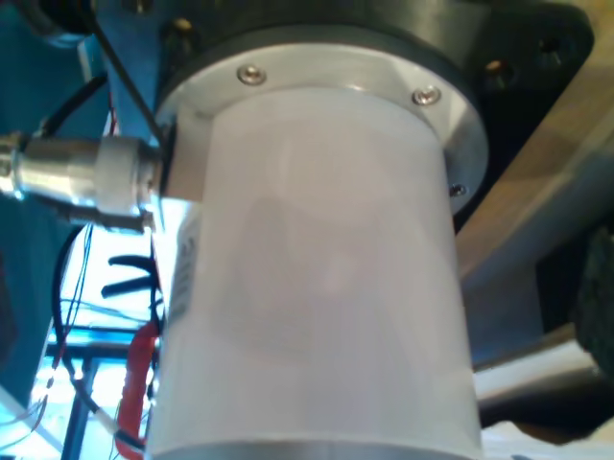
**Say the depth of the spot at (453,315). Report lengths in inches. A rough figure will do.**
6 inches

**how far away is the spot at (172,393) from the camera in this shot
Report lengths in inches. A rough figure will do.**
6 inches

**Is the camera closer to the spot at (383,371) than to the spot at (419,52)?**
Yes

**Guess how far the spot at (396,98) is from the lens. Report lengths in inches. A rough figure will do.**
7 inches

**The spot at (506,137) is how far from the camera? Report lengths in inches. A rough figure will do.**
8 inches

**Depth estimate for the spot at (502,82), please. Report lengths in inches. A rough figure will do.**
7 inches

